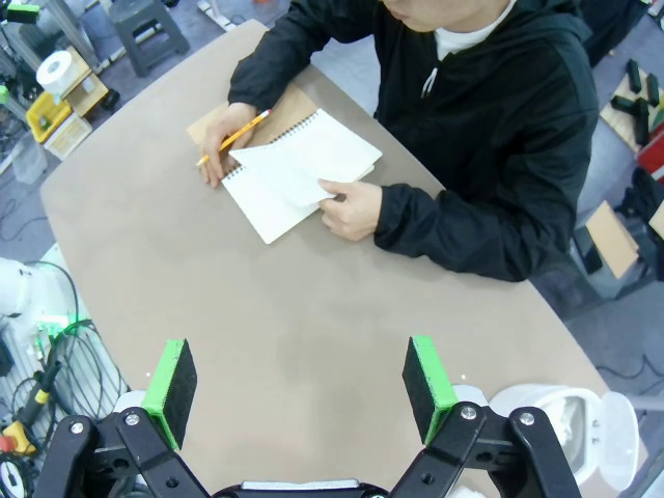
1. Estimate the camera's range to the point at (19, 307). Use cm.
54.7 centimetres
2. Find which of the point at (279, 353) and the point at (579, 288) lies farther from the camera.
The point at (579, 288)
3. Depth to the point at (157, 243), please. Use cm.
57.8 centimetres
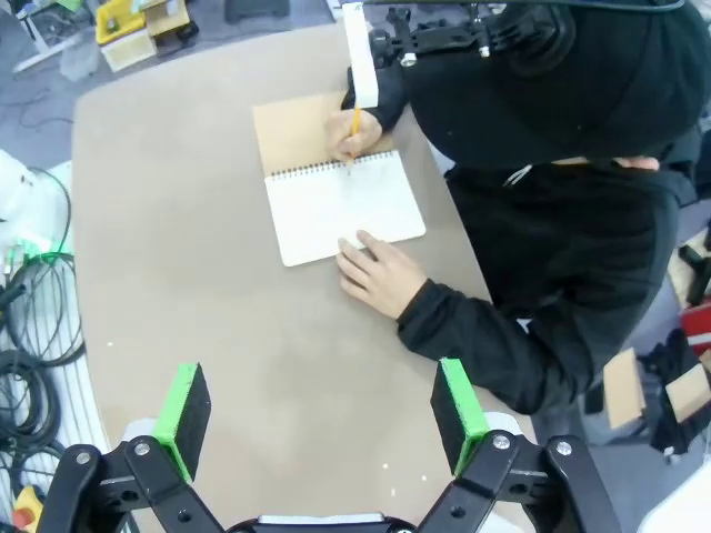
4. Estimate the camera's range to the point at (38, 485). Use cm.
52.8 centimetres
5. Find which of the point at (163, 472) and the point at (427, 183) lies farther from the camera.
The point at (427, 183)
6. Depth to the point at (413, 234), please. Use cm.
58.1 centimetres
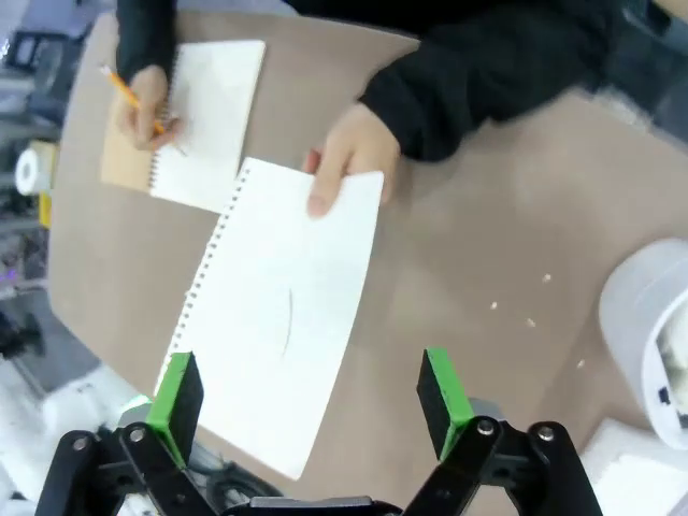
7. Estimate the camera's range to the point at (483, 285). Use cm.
35.3 centimetres
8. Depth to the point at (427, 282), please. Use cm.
37.3 centimetres
